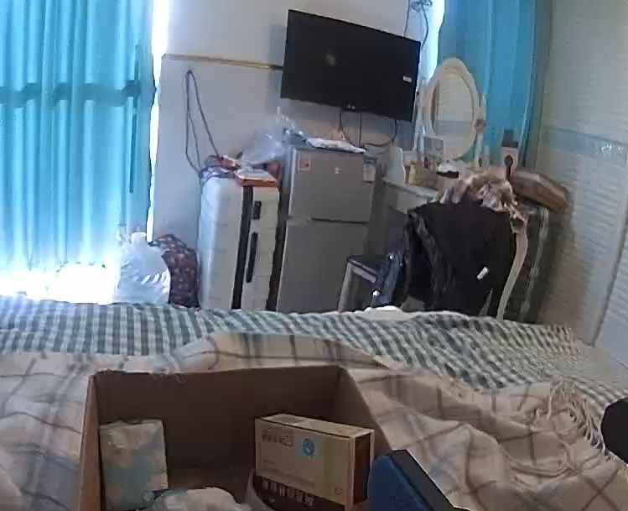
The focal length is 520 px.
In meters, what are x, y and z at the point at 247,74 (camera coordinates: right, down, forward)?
(-0.271, -0.851, 2.317)

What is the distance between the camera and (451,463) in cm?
45.2

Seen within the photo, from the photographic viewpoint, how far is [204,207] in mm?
2278

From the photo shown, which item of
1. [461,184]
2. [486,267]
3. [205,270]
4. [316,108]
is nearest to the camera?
[486,267]

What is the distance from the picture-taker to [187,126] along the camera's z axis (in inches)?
90.77

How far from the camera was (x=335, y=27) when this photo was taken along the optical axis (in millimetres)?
2331

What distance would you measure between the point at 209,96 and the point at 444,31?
133.5 cm

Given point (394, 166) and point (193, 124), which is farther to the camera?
point (394, 166)

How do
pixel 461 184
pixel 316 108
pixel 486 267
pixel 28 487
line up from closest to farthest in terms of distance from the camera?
pixel 28 487 → pixel 486 267 → pixel 461 184 → pixel 316 108

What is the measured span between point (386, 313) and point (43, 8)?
6.862 ft

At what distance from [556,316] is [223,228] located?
1.976 meters

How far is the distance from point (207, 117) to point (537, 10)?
2.101 meters

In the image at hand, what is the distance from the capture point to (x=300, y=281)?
7.428ft

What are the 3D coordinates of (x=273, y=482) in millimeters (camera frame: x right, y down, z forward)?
(-25, 183, 392)

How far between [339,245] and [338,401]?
6.119 ft

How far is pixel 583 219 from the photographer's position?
2634 millimetres

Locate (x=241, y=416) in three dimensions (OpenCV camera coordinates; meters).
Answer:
(-0.060, 0.138, 0.427)

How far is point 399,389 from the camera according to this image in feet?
1.854

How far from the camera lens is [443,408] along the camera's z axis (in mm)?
551

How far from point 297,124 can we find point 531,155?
1525 mm

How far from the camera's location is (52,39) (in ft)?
6.644

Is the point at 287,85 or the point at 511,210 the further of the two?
the point at 287,85

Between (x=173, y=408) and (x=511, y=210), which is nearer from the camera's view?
(x=173, y=408)
